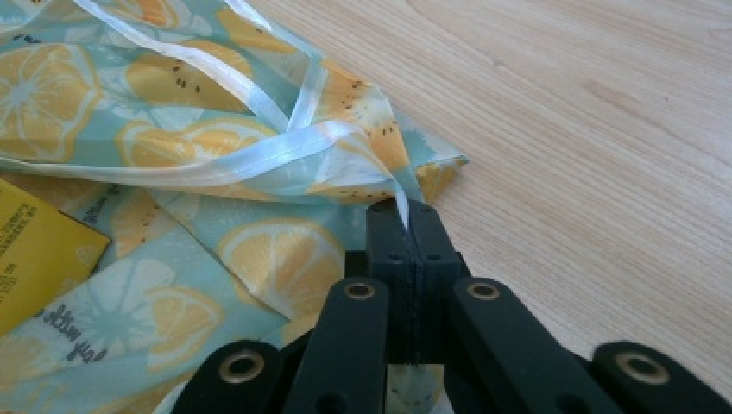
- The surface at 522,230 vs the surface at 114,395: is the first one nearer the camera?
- nope
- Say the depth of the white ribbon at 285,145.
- 9.6 centimetres
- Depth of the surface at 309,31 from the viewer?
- 17.0 centimetres
